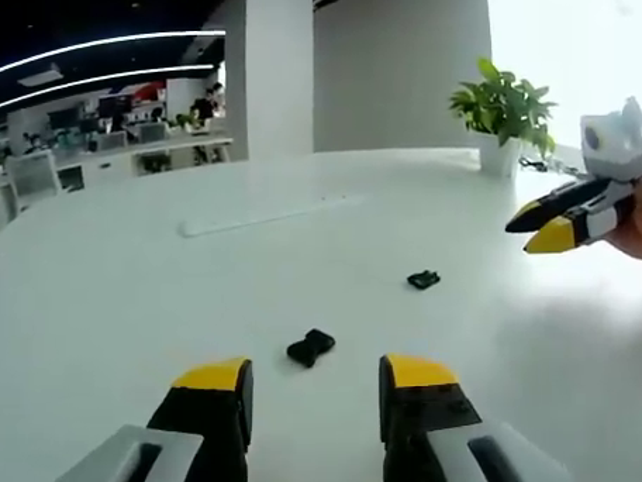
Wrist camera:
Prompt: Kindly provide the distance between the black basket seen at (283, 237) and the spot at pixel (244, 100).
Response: There isn't a black basket in this view.

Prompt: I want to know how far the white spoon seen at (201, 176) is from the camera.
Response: No white spoon in view, so I can't say.

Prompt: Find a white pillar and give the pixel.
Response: (269, 58)

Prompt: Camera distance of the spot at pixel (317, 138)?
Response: Close to 339.5 cm.

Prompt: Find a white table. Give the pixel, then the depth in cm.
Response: (54, 291), 22.0 cm

